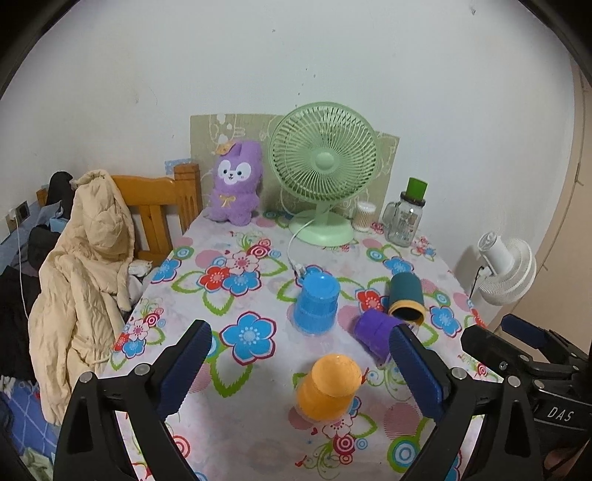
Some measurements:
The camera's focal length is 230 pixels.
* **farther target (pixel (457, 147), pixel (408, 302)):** pixel (457, 147)
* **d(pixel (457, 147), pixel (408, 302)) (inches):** 23.1
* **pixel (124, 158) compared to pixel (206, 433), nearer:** pixel (206, 433)
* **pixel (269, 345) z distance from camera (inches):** 12.5
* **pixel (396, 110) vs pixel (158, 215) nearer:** pixel (396, 110)
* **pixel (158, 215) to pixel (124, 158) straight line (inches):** 9.6
